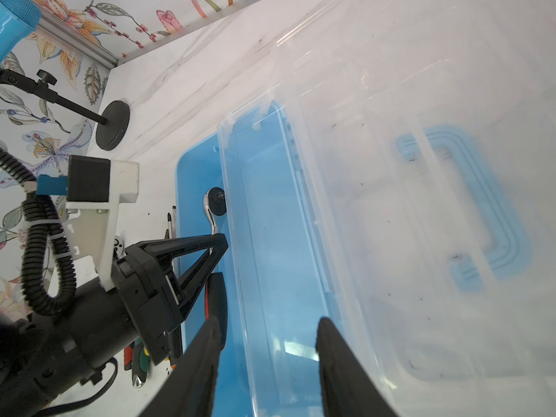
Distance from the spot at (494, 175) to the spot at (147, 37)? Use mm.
712 millimetres.

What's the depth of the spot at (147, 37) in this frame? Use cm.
57.1 centimetres.

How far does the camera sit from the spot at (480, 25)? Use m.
0.234 metres.

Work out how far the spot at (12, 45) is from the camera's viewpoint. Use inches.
14.7 inches.

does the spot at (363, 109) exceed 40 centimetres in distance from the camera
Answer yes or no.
No.

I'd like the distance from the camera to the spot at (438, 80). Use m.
0.244 metres.

